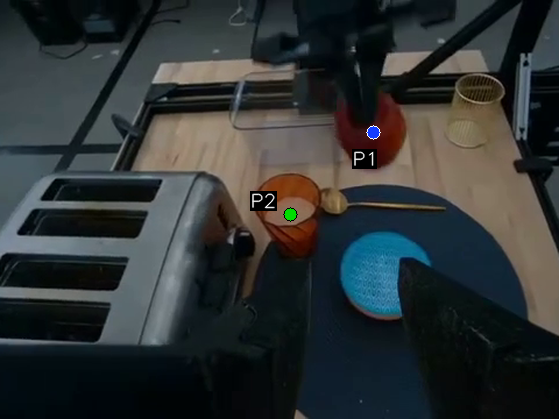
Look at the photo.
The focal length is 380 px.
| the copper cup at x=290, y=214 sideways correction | left 6.4 cm |
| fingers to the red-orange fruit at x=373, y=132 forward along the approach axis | 28.5 cm |
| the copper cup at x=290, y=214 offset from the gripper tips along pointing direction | 40.5 cm |
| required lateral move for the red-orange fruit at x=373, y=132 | right |
